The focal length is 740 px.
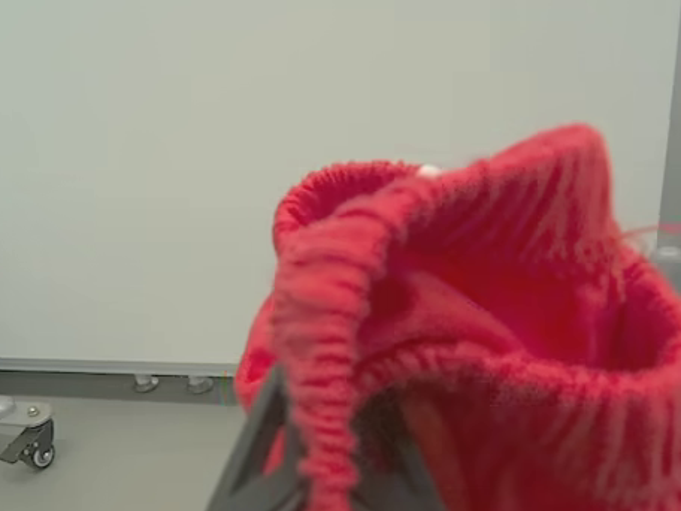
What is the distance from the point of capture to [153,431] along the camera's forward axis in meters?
1.005

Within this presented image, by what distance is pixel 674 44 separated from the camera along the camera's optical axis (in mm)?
733

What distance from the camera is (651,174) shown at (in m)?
0.779

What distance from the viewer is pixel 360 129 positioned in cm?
82.4

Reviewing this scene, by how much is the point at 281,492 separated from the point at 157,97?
2.742ft

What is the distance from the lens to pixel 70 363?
104.5cm

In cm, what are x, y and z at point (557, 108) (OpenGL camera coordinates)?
(21.8, 14.4, -77.4)

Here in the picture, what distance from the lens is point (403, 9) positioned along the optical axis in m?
0.772

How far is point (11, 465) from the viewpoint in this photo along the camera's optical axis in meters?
0.956

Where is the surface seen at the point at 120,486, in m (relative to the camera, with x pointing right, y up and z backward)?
(-0.286, -0.297, -0.897)

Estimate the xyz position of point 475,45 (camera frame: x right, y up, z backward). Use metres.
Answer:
(0.133, 0.204, -0.770)

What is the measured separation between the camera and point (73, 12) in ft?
2.768

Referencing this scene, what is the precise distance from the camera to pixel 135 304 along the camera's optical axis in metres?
0.978
